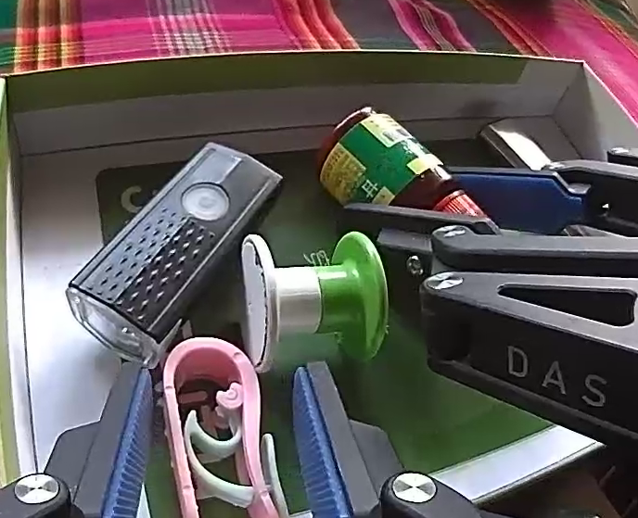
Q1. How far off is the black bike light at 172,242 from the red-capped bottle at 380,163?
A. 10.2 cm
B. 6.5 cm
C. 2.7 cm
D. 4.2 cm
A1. B

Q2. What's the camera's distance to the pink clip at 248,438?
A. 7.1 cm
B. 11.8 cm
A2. B

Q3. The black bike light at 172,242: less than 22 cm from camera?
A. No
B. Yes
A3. B

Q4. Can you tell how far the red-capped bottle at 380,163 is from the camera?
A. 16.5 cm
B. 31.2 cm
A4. A

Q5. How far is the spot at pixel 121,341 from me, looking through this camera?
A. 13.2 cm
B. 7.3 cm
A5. A

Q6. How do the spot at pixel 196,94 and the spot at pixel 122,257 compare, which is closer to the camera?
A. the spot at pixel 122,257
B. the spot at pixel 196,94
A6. A

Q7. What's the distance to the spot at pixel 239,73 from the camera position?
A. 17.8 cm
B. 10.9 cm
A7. A

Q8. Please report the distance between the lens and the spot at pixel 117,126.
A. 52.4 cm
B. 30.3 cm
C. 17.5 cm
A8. C

